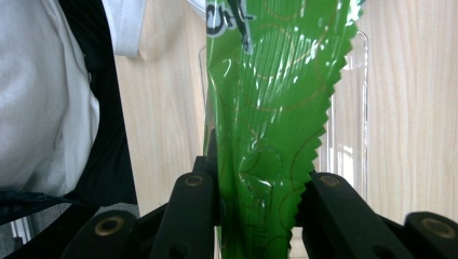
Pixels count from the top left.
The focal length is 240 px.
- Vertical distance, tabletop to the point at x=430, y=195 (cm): 0.0
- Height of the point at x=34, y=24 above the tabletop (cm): 2.4
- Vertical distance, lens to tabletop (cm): 30.4
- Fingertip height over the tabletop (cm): 19.4
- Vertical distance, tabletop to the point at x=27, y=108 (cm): 5.0
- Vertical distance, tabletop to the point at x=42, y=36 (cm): 2.1
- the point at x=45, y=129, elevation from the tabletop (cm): 2.4
